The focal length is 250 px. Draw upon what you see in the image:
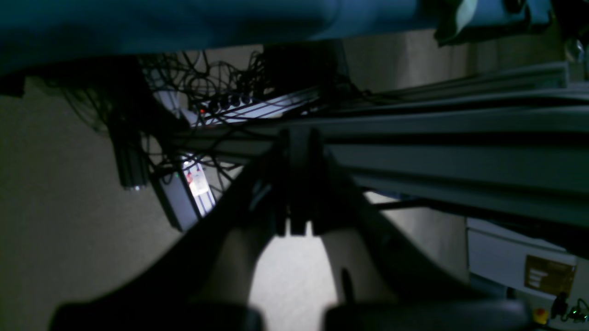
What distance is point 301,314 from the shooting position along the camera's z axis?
4.048 ft

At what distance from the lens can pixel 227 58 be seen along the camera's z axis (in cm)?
93.5

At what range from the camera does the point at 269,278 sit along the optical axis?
109.0cm

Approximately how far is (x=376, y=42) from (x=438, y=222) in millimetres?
1470

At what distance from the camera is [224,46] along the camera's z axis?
0.191 meters

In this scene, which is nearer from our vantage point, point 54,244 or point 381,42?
point 54,244

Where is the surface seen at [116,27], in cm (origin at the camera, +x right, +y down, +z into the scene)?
(-9.8, -7.6, 13.3)

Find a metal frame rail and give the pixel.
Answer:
(460,156)

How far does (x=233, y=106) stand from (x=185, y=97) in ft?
0.550

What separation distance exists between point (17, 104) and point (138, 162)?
294mm

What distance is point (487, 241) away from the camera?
7.353 feet

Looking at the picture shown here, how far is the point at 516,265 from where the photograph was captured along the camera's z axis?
6.999 feet

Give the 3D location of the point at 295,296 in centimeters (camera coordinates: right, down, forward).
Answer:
(-1.8, 61.9, 119.8)

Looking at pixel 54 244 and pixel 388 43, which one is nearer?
pixel 54 244

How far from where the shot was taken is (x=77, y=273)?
69.5cm

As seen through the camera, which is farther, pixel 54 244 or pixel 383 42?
pixel 383 42

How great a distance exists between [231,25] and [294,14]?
5.3cm

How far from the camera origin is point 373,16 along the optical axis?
252mm
